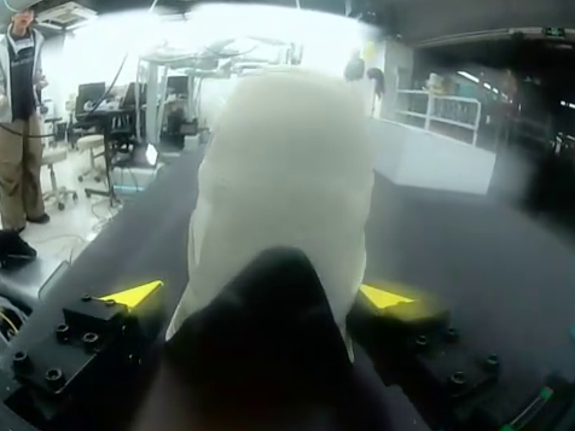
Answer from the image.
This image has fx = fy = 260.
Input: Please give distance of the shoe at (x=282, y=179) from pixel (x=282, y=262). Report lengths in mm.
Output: 23 mm.
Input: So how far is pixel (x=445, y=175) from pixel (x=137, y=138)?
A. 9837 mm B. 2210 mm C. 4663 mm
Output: B
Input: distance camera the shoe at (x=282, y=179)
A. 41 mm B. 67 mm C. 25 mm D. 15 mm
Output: B
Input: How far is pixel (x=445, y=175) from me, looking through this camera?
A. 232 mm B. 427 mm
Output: B
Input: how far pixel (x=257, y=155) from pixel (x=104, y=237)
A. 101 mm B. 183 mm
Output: B
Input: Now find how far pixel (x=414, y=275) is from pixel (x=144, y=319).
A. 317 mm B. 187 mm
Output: B
